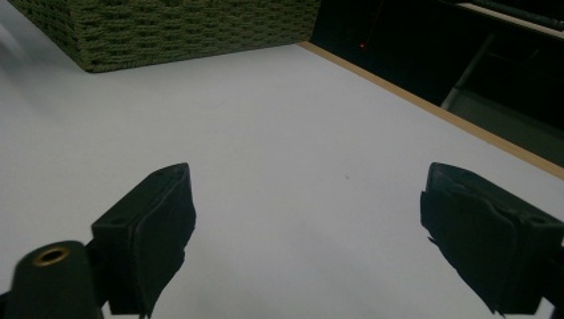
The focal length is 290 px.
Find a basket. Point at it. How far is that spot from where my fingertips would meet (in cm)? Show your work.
Where the fingertips would meet: pixel (304, 176), depth ~ 11.2 cm
Basket: pixel (115, 35), depth ~ 28.4 cm
Ahead = object depth - fingertip depth = 28.4 - 11.2 = 17.2 cm
Right of the fingertips ~ -17.4 cm
Down from the fingertips ~ -13.0 cm
Straight-line distance = sqrt(ahead**2 + right**2 + down**2) = sqrt(17.2**2 + (-17.4)**2 + (-13.0)**2) = 27.7 cm
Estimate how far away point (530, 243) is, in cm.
6.1
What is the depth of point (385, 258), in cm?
19.3
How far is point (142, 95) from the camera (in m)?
0.278
